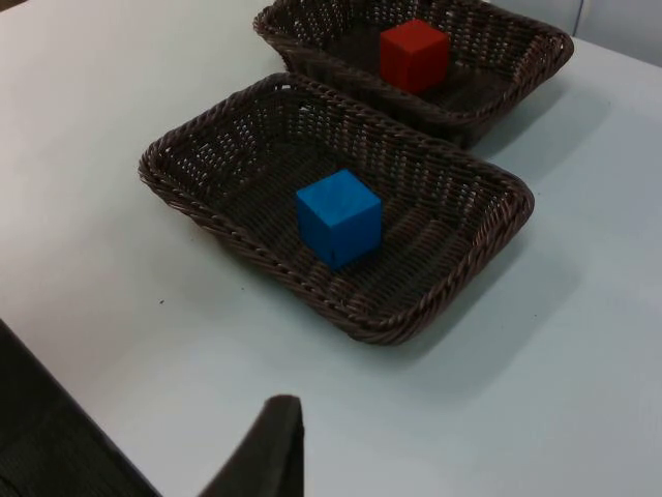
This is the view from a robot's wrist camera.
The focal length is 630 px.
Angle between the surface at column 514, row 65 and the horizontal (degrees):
71
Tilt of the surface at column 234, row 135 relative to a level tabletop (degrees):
70
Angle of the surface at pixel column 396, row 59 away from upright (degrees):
1
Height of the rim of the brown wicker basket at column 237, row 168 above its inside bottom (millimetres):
52
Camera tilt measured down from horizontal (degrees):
47
